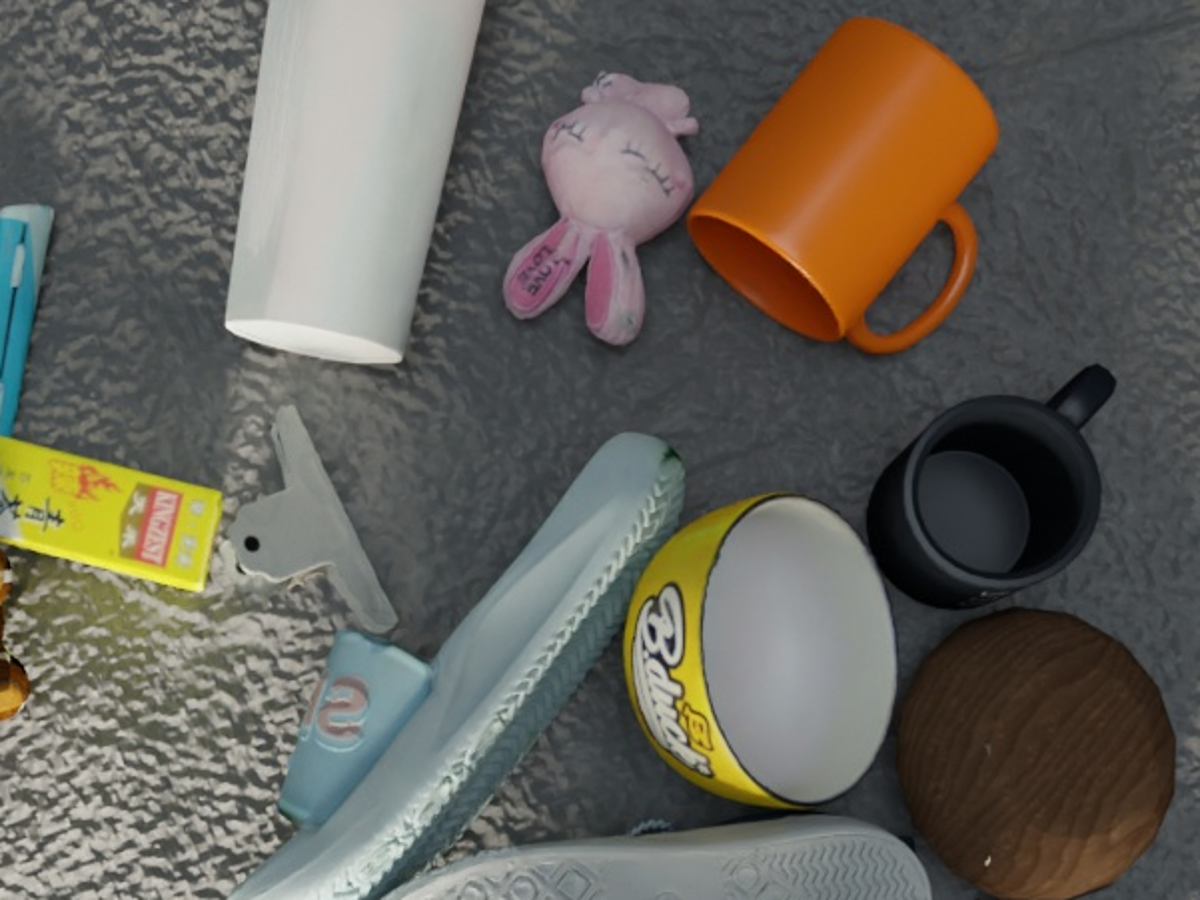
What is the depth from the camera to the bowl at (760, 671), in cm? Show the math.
Edge pixels: (764, 494), (764, 807)
Actual size parallel to the image plane ≈ 11.9 cm
Size in the image = 807 - 494 = 313 px
Focal length ≈ 1830 px
Distance = focal length * actual size / size in the image = 1830 * 11.9 / 313 = 69.6 cm
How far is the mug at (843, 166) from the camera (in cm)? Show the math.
Edge pixels: (968, 74), (771, 318)
Actual size parallel to the image plane ≈ 12.3 cm
Size in the image = sqrt((968 - 771)^2 + (318 - 74)^2) = 314 px
Distance = focal length * actual size / size in the image = 1830 * 12.3 / 314 = 71.7 cm
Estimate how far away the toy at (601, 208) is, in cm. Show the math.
Edge pixels: (672, 85), (599, 341)
Actual size parallel to the image plane ≈ 10.7 cm
Size in the image = sqrt((672 - 599)^2 + (341 - 85)^2) = 266 px
Distance = focal length * actual size / size in the image = 1830 * 10.7 / 266 = 73.6 cm
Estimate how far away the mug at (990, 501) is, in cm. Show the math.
Edge pixels: (870, 494), (1103, 492)
Actual size parallel to the image plane ≈ 8.9 cm
Size in the image = sqrt((1103 - 870)^2 + (494 - 492)^2) = 233 px
Distance = focal length * actual size / size in the image = 1830 * 8.9 / 233 = 69.9 cm
